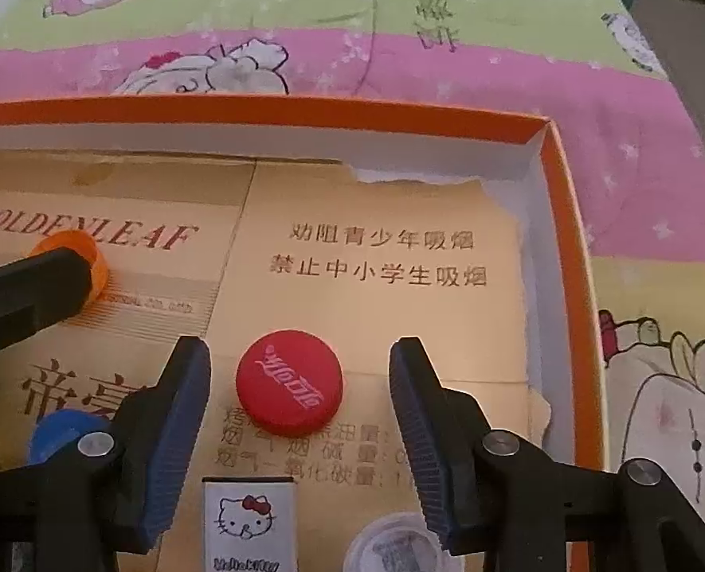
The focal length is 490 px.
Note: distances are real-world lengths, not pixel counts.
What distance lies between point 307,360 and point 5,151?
0.19 metres

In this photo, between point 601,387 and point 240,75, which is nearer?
point 601,387

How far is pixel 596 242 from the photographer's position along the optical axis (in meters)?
0.18

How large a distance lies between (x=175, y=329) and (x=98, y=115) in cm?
10.0

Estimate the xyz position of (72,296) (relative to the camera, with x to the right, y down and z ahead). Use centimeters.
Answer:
(-7.2, 0.4, 11.3)

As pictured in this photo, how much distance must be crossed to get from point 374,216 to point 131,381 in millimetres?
101

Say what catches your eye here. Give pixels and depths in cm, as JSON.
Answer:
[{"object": "white cap", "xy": [399, 556], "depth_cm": 11.6}, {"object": "red cap", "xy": [288, 380], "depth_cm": 13.1}]

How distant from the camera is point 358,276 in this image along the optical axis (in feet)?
0.54

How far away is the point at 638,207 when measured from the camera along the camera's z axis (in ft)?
0.60

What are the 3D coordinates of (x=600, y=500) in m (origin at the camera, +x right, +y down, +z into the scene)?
(0.044, 0.039, 0.074)

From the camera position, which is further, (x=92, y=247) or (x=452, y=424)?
(x=92, y=247)

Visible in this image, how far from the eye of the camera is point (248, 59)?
22.6cm

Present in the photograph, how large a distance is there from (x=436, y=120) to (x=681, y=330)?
0.12m

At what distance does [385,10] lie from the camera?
0.831 ft

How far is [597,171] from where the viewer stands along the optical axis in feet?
0.64

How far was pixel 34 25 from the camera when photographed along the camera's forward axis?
0.878 feet

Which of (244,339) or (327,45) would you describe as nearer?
(244,339)

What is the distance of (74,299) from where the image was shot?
0.11 m
